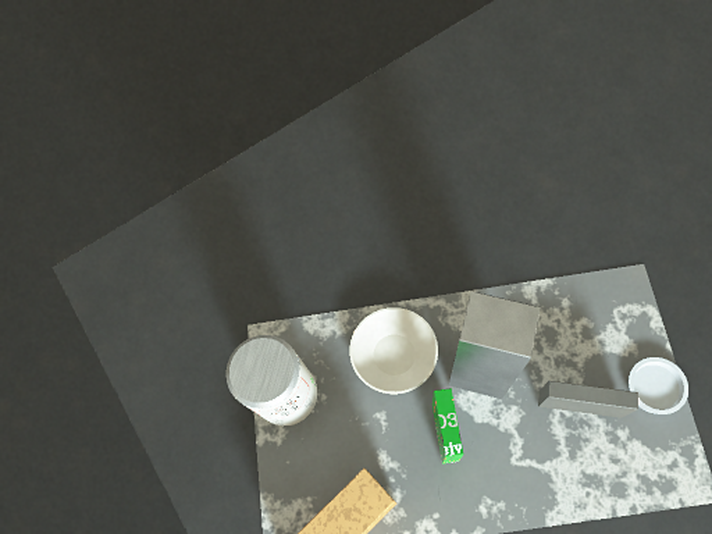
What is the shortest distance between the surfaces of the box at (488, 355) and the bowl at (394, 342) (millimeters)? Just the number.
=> 17
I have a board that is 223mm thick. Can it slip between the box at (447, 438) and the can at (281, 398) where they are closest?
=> no
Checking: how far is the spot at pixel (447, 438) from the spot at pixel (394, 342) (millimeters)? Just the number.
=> 141
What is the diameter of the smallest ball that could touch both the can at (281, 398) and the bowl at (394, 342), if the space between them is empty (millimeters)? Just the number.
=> 42
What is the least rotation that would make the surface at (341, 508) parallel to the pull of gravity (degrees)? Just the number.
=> 90
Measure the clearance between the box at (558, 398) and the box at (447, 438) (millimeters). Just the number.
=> 89
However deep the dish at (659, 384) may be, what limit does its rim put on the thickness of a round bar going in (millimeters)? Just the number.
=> 48
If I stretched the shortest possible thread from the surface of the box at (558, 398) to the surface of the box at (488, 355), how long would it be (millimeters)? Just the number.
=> 35
